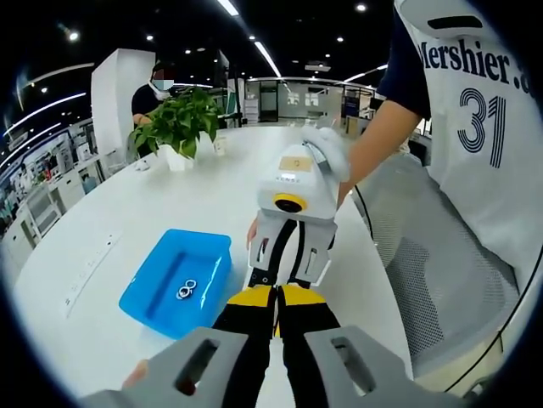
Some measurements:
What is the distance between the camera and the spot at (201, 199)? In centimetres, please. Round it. about 46 centimetres
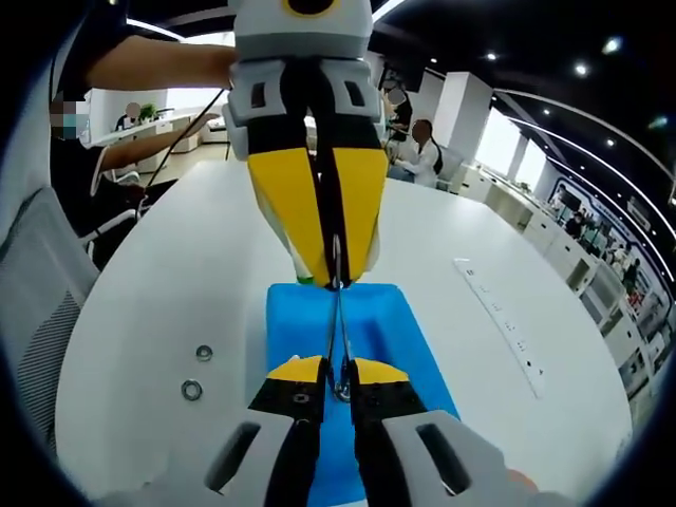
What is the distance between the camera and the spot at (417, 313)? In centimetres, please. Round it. about 26 centimetres
